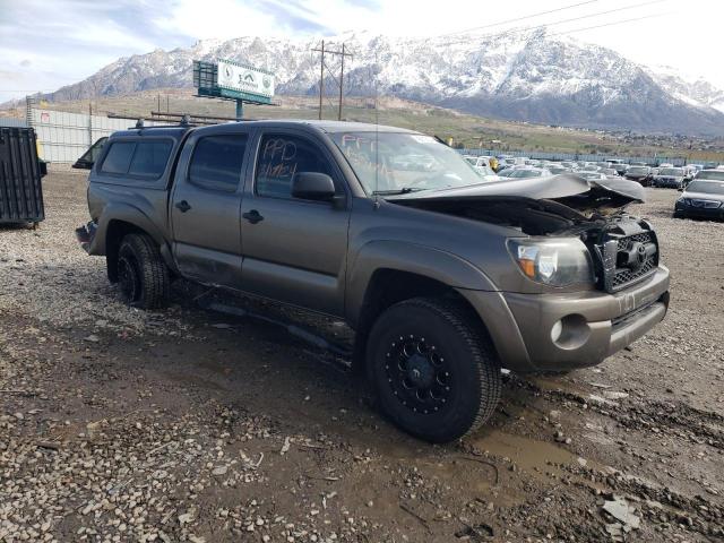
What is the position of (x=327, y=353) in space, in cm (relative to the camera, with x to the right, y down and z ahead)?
(-29, 70, 493)

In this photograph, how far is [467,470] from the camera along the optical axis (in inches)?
130

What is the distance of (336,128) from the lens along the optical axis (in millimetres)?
4402

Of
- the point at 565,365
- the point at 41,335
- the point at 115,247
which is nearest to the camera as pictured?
the point at 565,365

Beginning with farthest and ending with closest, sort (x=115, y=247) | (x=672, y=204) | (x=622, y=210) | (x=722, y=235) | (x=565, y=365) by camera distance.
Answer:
1. (x=672, y=204)
2. (x=722, y=235)
3. (x=115, y=247)
4. (x=622, y=210)
5. (x=565, y=365)

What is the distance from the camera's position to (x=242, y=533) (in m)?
2.72

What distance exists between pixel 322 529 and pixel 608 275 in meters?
2.14

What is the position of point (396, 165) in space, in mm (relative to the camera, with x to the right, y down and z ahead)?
(256, -785, 4312)

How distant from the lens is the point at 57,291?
6660mm

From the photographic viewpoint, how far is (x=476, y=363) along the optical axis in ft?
10.8

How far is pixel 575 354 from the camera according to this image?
3.27 metres

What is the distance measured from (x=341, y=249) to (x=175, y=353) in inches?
75.5

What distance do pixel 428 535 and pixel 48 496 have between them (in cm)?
192

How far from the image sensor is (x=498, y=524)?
9.34 ft

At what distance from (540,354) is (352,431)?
4.19 feet

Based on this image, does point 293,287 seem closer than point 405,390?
No

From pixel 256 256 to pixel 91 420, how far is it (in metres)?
1.64

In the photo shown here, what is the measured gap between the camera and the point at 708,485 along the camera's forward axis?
127 inches

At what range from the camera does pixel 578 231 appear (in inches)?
138

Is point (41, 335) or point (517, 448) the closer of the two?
point (517, 448)

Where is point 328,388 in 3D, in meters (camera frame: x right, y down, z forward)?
(-0.25, 0.87, 4.32)

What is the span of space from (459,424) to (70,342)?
355 cm

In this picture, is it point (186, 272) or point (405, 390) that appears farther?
point (186, 272)
